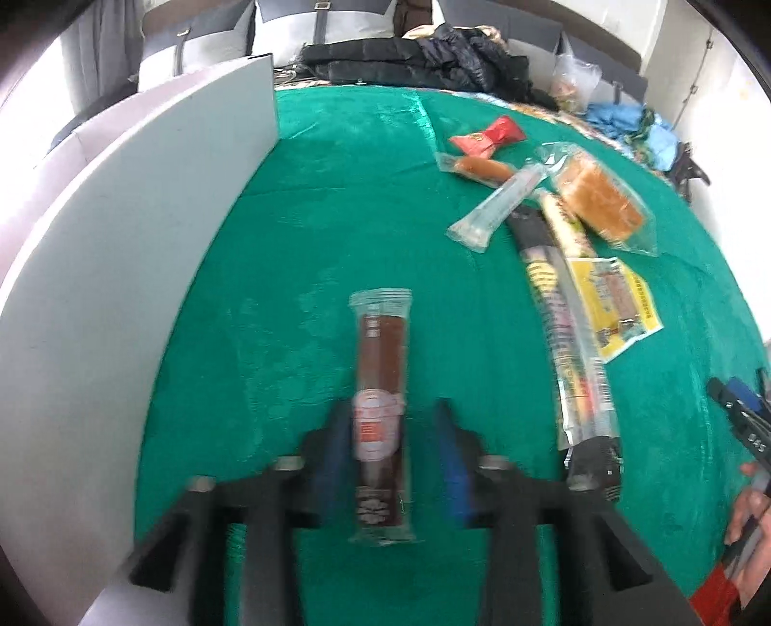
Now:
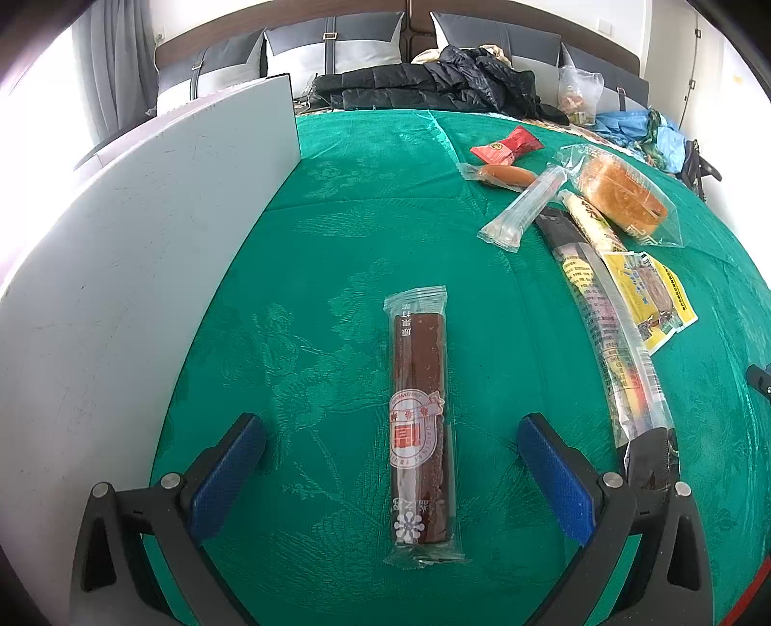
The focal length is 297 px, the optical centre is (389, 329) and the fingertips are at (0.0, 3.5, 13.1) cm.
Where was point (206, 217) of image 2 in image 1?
[183, 209]
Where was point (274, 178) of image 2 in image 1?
[249, 162]
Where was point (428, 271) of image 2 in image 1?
[395, 268]
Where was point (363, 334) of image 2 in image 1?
[329, 331]
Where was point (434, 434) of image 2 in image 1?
[396, 432]
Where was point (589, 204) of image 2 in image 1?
[563, 206]
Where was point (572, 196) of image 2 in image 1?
[548, 195]
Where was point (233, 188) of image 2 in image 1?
[210, 176]
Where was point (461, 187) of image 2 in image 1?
[436, 178]
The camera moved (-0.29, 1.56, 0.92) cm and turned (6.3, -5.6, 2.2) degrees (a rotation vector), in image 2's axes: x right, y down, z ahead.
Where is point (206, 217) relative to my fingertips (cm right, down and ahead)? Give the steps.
Same point in image 1: (183, 209)
Lens distortion: too large to triangulate
Estimated depth ≈ 13.6 cm
Right of the camera ≈ -10.3 cm
Down from the camera ≈ -6.3 cm
From the fingertips = (right, down, depth) − fingertips = (-10.3, -6.3, 13.6) − (0.0, 3.5, 13.1) = (-10.3, -9.8, 0.5) cm
Between the fingers? no
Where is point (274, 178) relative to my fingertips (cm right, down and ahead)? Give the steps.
Same point in image 1: (249, 162)
Lens distortion: too large to triangulate
Estimated depth ≈ 21.5 cm
Right of the camera ≈ -9.8 cm
Down from the camera ≈ -12.9 cm
From the fingertips = (right, down, depth) − fingertips = (-9.8, -12.9, 21.5) − (0.0, 3.5, 13.1) = (-9.8, -16.4, 8.4) cm
Between the fingers? no
